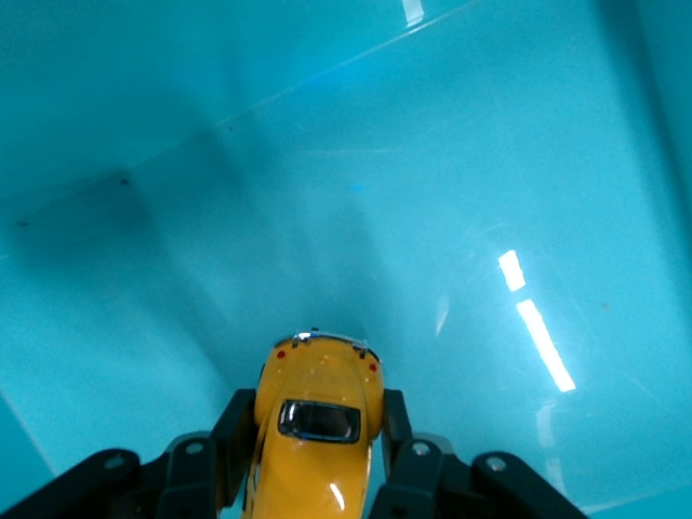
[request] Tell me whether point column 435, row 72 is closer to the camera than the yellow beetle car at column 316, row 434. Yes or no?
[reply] no
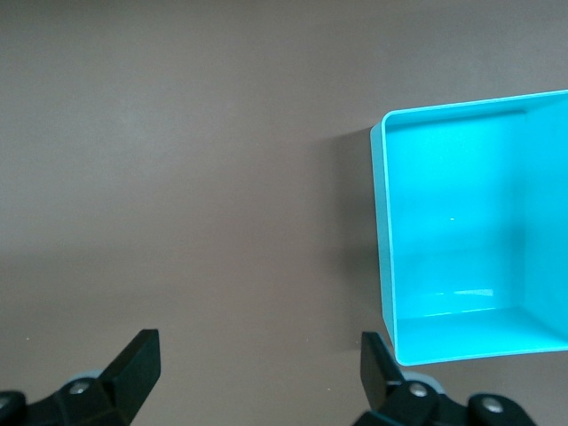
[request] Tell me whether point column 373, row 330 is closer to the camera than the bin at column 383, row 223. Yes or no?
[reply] no
